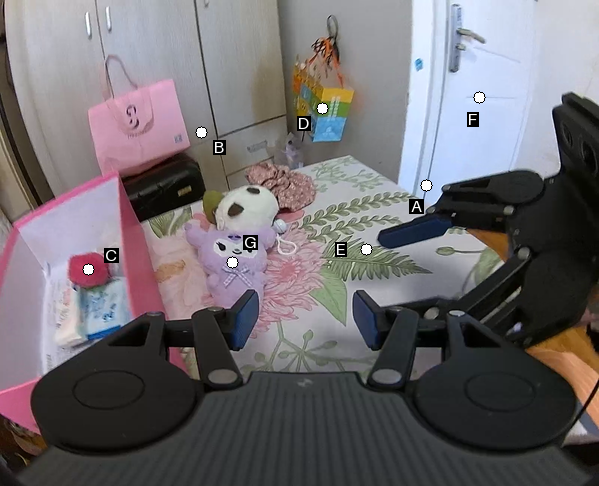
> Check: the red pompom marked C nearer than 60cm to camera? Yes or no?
Yes.
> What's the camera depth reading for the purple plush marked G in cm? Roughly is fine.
28cm or so.
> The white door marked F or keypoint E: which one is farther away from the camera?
The white door marked F is further away.
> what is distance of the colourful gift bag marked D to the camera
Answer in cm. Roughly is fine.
Estimated at 80cm.
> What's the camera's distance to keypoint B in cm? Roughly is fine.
Close to 101cm.
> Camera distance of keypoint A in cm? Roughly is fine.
Somewhere near 90cm.
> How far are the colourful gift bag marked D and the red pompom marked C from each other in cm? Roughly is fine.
Best guess: 76cm.
